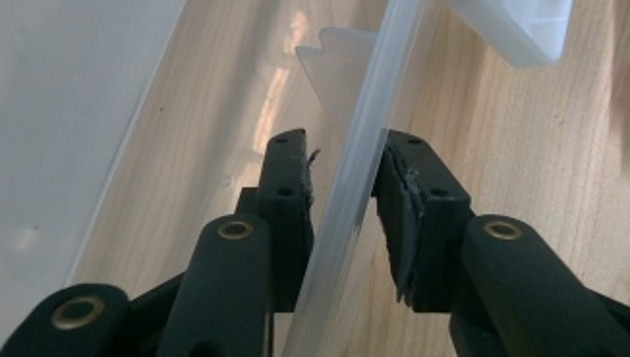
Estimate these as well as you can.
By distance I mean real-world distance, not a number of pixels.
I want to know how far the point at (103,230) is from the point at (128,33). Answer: roughly 104 mm
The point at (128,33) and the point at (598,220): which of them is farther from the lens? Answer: Probably the point at (128,33).
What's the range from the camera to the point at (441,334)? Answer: 151 mm.
